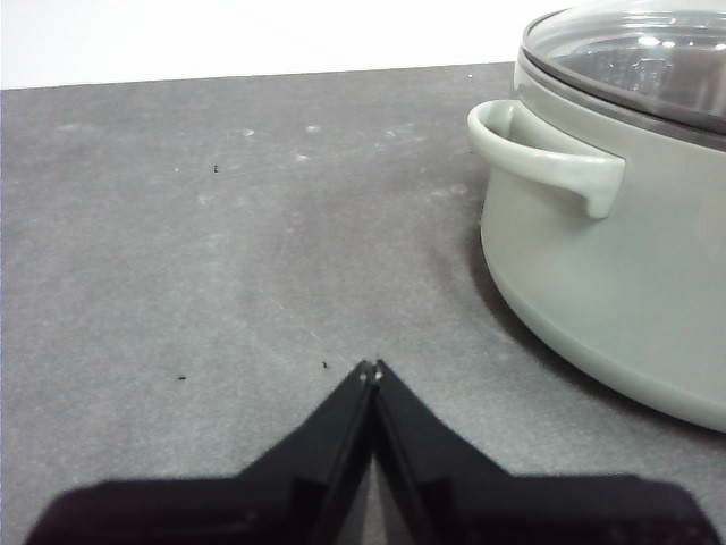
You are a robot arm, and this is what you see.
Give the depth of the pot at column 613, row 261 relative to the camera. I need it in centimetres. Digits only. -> 20
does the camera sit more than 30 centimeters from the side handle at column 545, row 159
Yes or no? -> No.
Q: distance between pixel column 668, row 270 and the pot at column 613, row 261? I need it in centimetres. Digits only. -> 2
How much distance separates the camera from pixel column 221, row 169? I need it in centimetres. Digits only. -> 45
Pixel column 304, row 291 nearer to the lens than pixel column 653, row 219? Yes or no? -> No.
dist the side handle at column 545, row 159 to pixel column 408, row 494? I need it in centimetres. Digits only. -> 14
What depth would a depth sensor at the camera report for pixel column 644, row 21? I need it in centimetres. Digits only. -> 31
